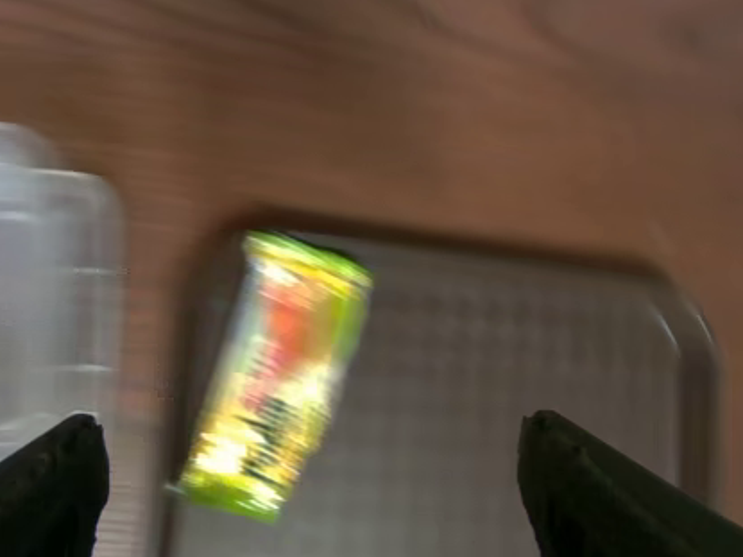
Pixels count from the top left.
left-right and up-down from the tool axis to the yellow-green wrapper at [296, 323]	left by 0.005 meters; down by 0.090 meters
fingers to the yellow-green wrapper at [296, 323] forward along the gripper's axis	0.166 meters
